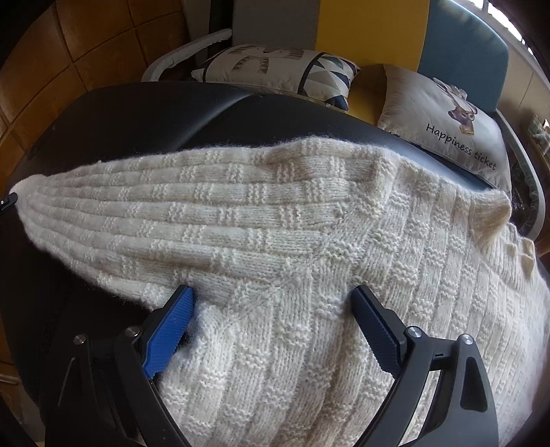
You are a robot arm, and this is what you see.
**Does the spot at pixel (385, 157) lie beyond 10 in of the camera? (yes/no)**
No.

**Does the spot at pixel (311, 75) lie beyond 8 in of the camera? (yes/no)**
Yes.

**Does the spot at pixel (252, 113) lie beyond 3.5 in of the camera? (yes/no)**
Yes.

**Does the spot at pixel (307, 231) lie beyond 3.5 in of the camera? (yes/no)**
Yes.

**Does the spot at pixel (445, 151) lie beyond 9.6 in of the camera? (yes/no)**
Yes.

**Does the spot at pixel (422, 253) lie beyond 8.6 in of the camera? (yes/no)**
No.

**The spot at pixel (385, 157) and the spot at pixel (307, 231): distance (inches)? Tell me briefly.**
Somewhere around 3 in.

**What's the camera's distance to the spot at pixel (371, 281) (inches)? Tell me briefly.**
About 4 in from the camera.

